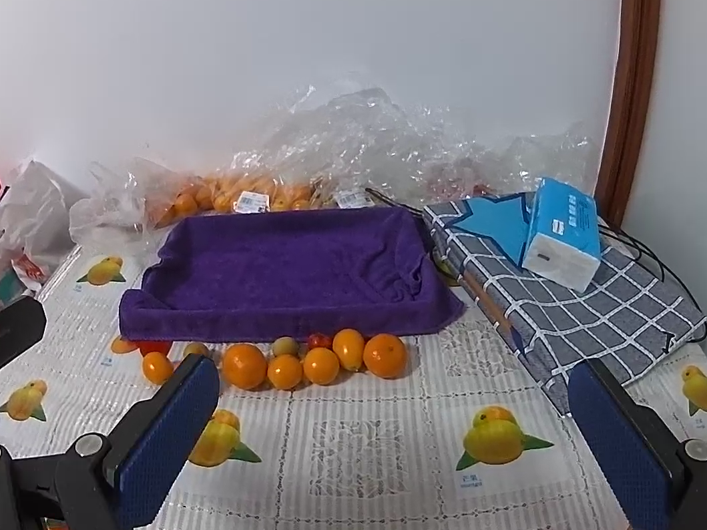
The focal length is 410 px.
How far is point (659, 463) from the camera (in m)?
0.060
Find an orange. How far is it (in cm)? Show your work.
Location: (384, 354)
Opposite edges: (363, 356), (406, 356)
Apparent size = 406 − 363 = 43 px
Actual size ≈ 4.0 cm
Distance = focal length × actual size ÷ apparent size = 410 × 4.0 ÷ 43 = 38.1 cm
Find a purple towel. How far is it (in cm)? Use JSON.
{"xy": [265, 276], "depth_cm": 49.7}
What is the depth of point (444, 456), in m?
0.303
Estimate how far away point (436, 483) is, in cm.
28.0
